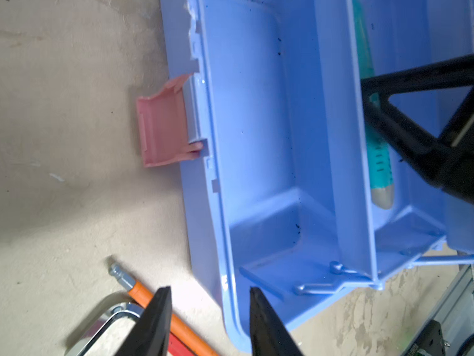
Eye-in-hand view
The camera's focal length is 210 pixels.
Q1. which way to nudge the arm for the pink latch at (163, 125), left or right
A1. left

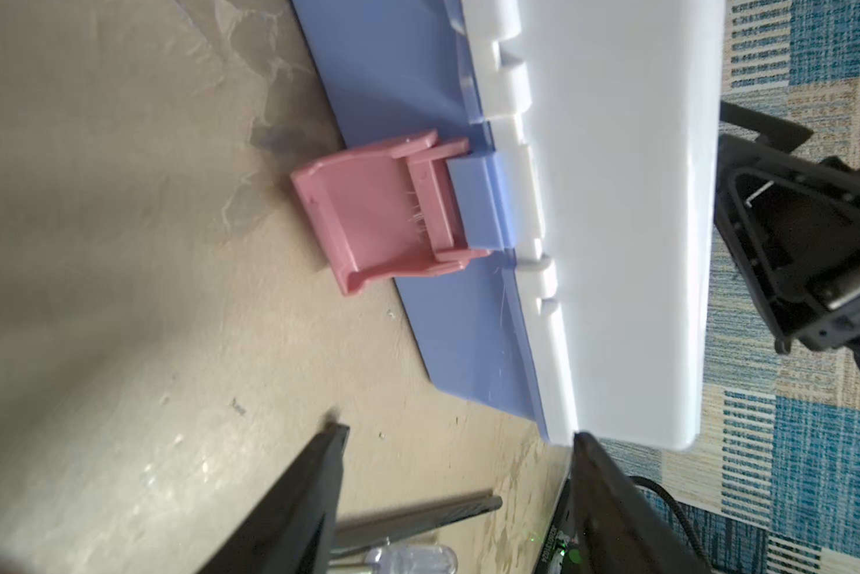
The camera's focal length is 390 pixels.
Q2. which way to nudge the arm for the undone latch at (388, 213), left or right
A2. left

